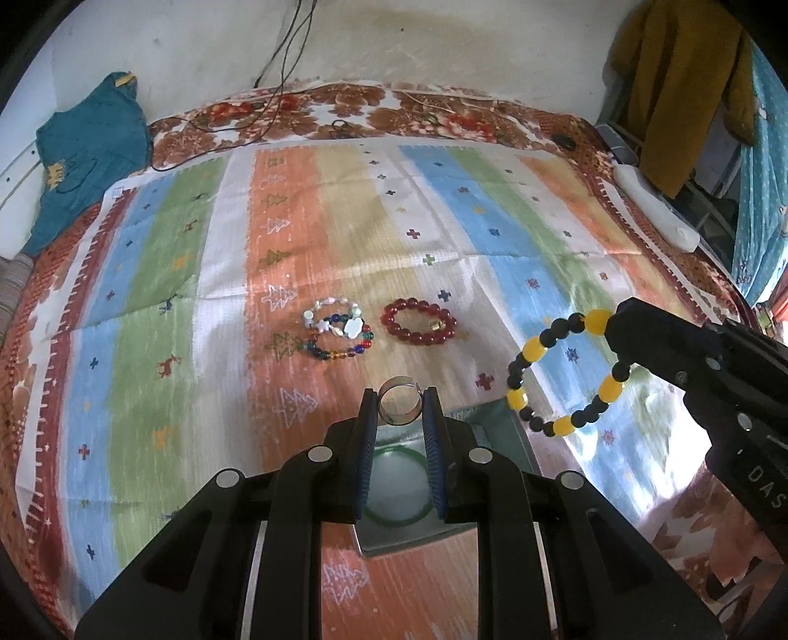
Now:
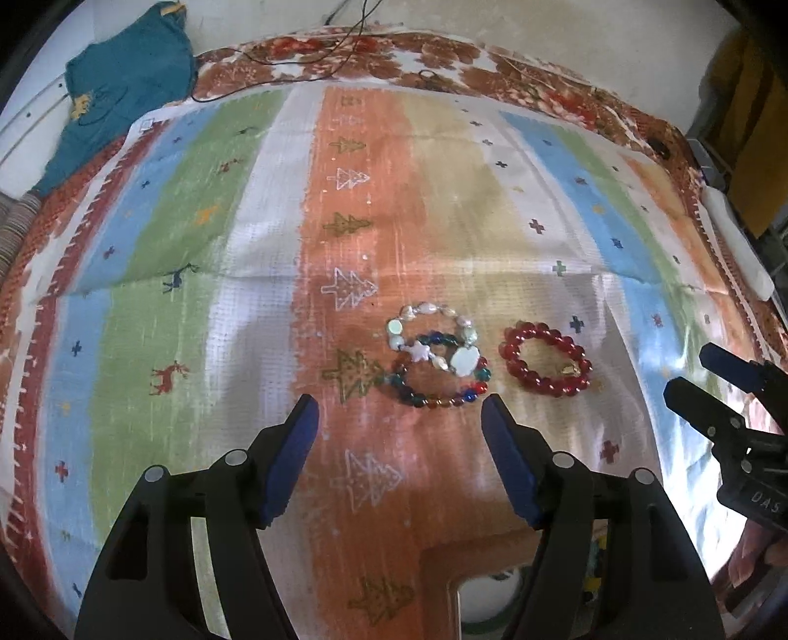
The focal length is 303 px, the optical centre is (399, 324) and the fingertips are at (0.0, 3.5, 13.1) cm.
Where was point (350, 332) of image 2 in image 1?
[281, 322]
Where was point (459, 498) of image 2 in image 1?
[356, 414]
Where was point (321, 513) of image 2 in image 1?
[267, 428]
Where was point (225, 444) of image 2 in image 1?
[207, 398]
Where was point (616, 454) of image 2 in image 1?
[492, 382]
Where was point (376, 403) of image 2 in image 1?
[298, 360]
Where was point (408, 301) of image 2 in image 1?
[316, 298]
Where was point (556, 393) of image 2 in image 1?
[426, 342]
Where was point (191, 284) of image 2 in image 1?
[179, 306]
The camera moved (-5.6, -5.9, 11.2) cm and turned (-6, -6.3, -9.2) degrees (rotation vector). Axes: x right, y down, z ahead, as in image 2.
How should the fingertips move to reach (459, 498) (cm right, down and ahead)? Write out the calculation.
Same point in image 1: (356, 414)
Lens distortion: too large to triangulate
Estimated depth ~ 16.6 cm
Right of the camera ~ 3.8 cm
Down from the camera ~ 11.0 cm
Offset = (right, down, depth) - fingertips = (3.8, 11.0, 16.6) - (0.0, 3.5, 13.1) = (3.8, 7.5, 3.5) cm
Would closing now pinch that exact spot? no
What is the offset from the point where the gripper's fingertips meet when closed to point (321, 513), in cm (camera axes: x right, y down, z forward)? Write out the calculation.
Same point in image 1: (267, 428)
Lens distortion: too large to triangulate
Estimated depth ~ 14.5 cm
Right of the camera ~ -4.5 cm
Down from the camera ~ 10.8 cm
Offset = (right, down, depth) - fingertips = (-4.5, 10.8, 14.5) - (0.0, 3.5, 13.1) = (-4.5, 7.3, 1.4) cm
Would closing now pinch that exact spot? no
